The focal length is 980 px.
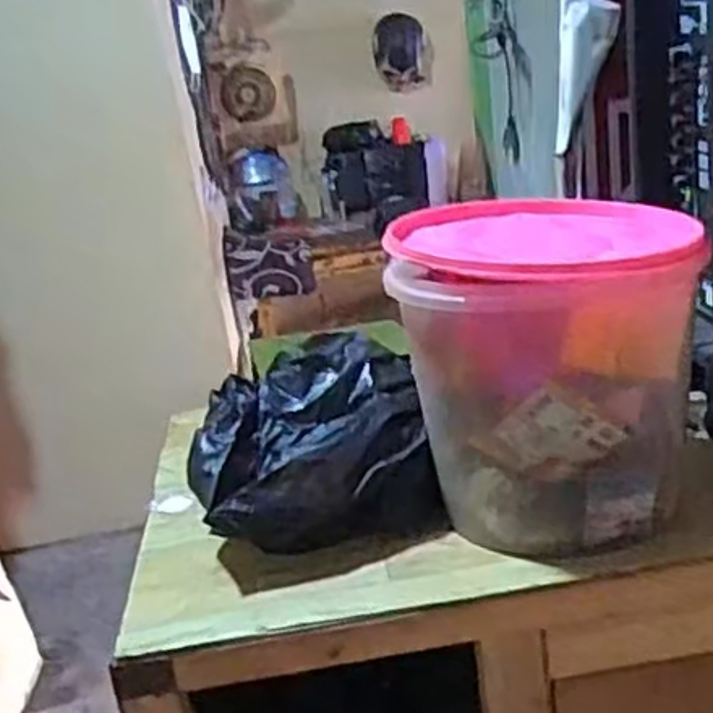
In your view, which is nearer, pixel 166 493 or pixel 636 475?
pixel 636 475

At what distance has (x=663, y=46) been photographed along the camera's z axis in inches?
38.63

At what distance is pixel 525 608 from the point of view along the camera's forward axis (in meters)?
0.783

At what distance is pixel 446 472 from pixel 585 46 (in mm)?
764

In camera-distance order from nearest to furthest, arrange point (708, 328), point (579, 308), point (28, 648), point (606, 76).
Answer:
point (579, 308) < point (708, 328) < point (606, 76) < point (28, 648)

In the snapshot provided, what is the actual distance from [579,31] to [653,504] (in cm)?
79.0

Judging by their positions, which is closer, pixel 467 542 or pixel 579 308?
pixel 579 308

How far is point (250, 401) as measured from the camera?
89.7 centimetres

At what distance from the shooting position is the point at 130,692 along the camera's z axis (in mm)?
761

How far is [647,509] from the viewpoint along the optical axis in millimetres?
788

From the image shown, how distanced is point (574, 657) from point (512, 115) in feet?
3.663

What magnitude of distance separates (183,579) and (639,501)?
0.387 m

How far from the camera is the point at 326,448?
0.844 metres

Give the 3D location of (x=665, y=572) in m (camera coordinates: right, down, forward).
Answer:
(0.251, 0.176, 0.792)

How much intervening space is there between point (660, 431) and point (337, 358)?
306 mm

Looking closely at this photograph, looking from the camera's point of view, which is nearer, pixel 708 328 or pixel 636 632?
pixel 636 632

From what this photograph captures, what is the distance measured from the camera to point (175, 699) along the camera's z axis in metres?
0.781

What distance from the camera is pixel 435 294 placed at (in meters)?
0.757

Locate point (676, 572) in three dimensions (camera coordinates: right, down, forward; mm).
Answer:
(261, 176, 793)

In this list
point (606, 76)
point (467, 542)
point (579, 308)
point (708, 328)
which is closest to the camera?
point (579, 308)

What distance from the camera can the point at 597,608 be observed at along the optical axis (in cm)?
79.4

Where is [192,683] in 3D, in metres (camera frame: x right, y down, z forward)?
(-0.126, 0.250, 0.744)

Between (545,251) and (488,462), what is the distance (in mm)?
193
